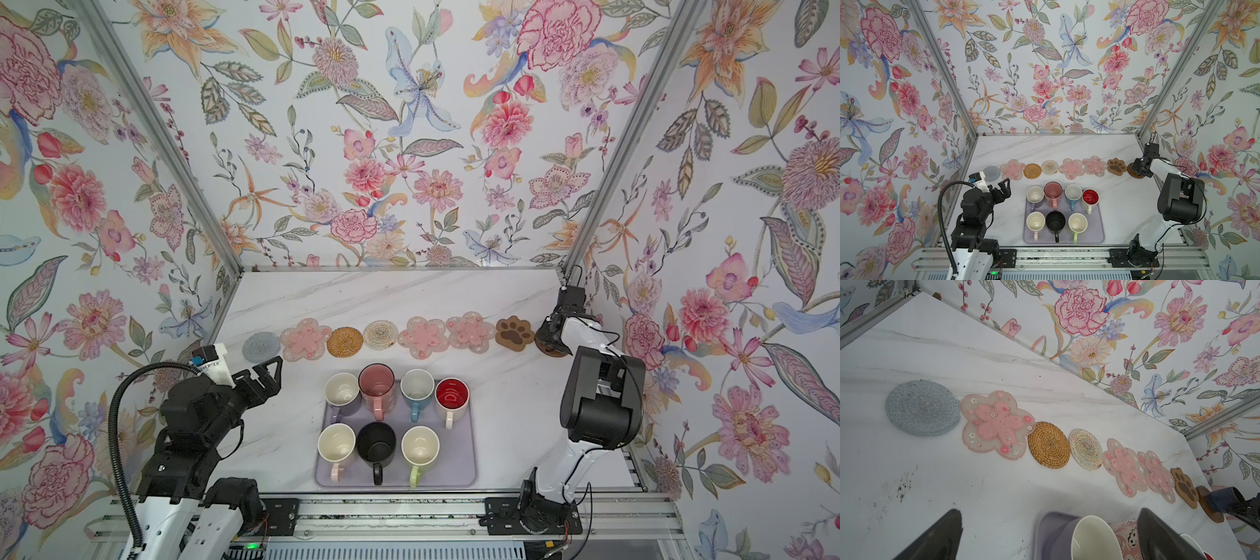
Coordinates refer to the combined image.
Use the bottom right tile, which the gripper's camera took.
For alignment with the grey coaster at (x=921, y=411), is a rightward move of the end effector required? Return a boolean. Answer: false
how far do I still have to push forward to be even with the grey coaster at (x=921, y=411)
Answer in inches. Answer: approx. 8.5 in
